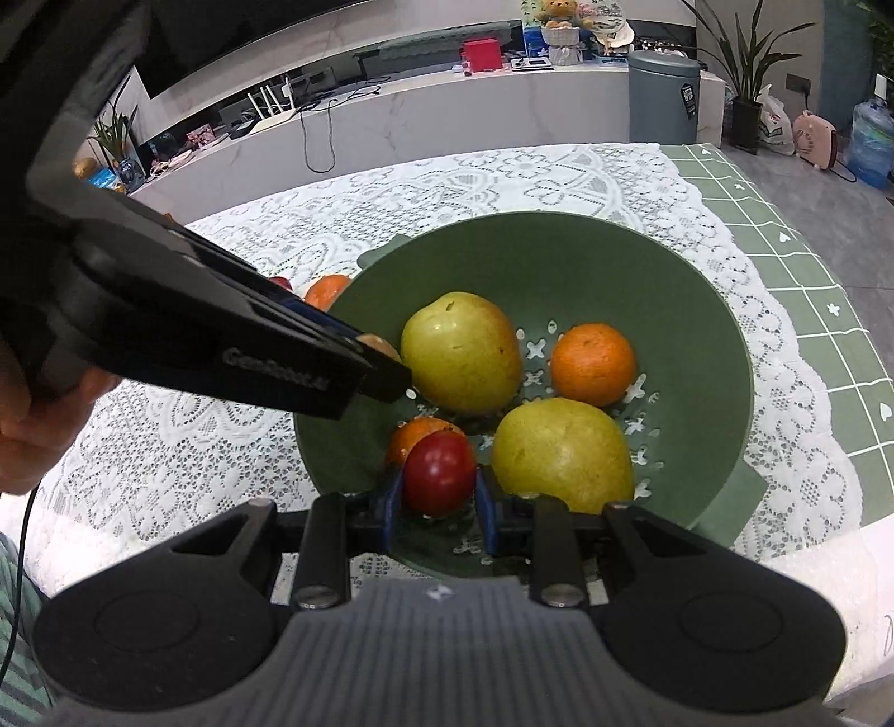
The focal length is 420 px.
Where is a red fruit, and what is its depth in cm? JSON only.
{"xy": [439, 470], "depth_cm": 13.9}
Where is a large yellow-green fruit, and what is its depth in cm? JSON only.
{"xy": [566, 450], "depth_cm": 15.8}
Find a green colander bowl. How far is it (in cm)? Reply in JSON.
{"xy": [557, 271], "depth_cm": 23.9}
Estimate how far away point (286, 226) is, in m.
0.466
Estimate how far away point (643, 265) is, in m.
0.200
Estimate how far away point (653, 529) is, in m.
0.077
